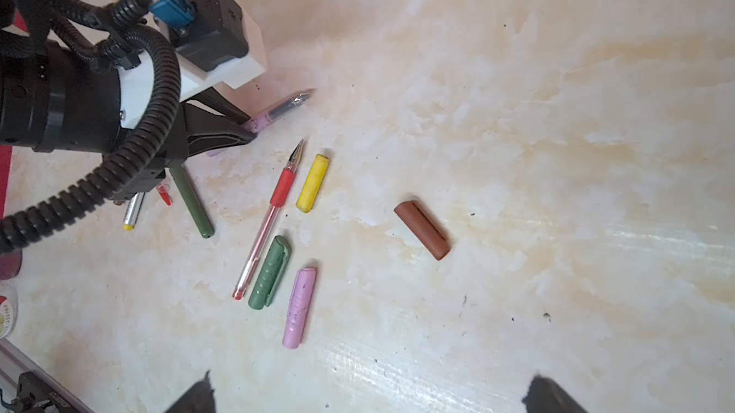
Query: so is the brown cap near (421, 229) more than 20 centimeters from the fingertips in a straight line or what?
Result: No
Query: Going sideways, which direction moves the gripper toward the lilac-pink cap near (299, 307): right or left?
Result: Left
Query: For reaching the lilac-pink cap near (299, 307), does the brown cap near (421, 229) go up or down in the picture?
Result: Down
